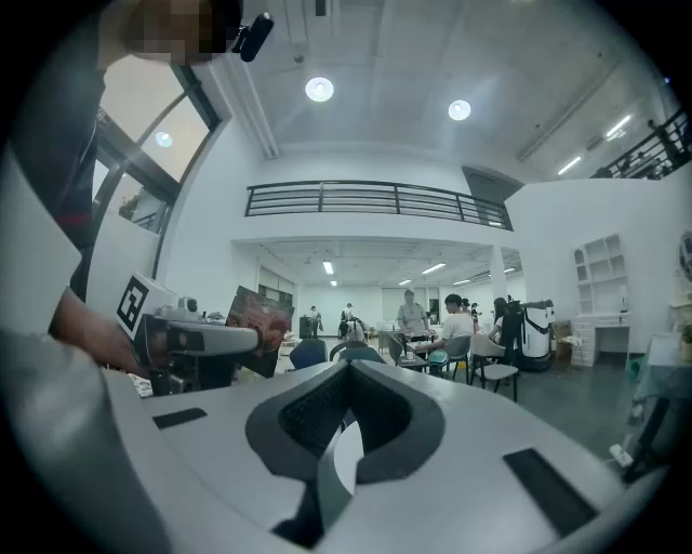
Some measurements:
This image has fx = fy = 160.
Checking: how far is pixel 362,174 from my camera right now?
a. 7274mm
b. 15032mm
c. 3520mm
c.
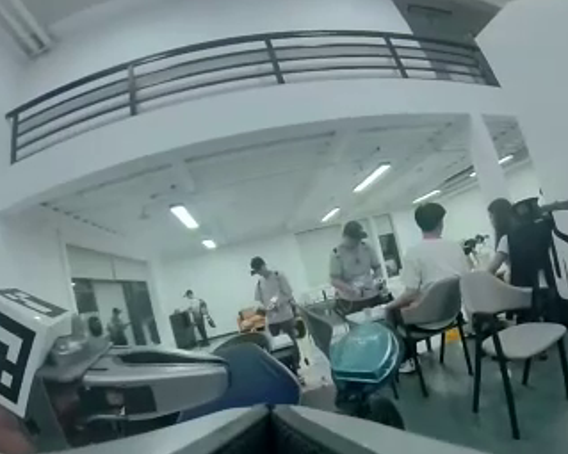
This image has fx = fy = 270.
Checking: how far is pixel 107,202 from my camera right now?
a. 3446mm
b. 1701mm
a.
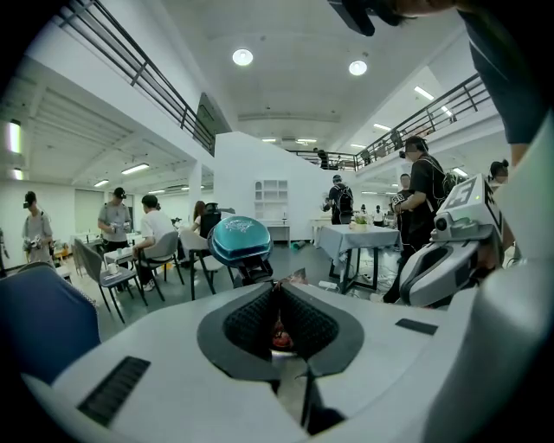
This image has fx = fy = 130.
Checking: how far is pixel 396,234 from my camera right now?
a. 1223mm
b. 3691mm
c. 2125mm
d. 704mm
a.
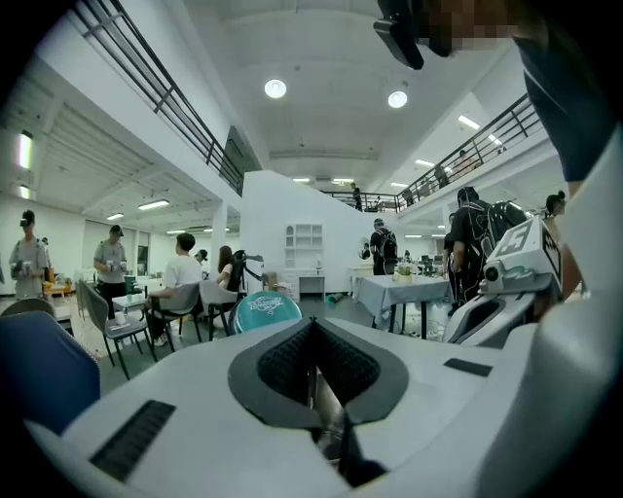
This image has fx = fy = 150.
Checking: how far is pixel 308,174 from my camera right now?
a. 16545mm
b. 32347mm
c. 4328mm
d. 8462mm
d.
